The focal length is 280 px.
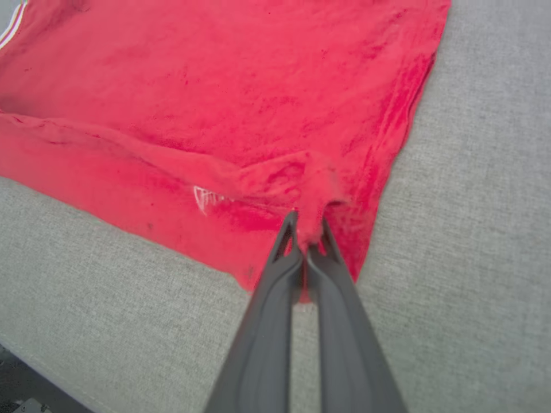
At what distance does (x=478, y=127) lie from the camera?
0.515 ft

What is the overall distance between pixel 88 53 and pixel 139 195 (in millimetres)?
175

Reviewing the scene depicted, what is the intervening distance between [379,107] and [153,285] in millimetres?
178

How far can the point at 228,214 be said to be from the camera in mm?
165

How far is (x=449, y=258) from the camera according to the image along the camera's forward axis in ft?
0.451

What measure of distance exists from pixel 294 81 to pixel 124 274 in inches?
6.68

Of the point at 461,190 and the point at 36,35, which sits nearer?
the point at 461,190

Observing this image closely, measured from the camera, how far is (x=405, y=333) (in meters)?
0.133

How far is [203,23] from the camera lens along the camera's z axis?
24.5 cm

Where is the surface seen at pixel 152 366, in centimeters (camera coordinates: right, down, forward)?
(-6.9, 9.1, 16.5)

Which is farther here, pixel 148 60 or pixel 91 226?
pixel 148 60

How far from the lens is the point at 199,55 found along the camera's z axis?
0.230m

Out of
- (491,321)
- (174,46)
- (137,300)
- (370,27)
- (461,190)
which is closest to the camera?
(491,321)

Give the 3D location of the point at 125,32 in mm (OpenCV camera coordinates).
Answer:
(-138, -160, 266)

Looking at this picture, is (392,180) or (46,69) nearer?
(392,180)

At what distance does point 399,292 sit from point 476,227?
0.054 meters

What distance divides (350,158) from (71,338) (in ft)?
0.681

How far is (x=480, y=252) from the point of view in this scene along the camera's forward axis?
5.31 inches

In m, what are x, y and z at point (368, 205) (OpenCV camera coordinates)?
(0.052, -0.001, 0.154)

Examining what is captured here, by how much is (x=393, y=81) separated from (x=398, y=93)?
0.46 inches

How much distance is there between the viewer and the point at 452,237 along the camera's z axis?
14.0 cm

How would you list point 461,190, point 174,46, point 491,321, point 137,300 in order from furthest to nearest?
point 174,46 > point 137,300 > point 461,190 > point 491,321

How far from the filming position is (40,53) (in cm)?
28.7
